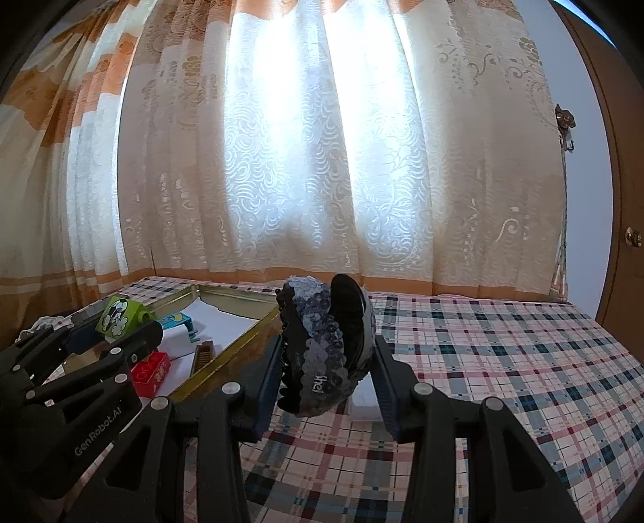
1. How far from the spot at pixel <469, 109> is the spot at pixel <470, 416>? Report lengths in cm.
Close to 49.8 centimetres.
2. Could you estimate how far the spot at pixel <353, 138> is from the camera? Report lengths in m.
0.402 metres, roughly.
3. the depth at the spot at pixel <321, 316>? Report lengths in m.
Its depth is about 0.116 metres.
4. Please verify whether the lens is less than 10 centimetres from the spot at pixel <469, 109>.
No.
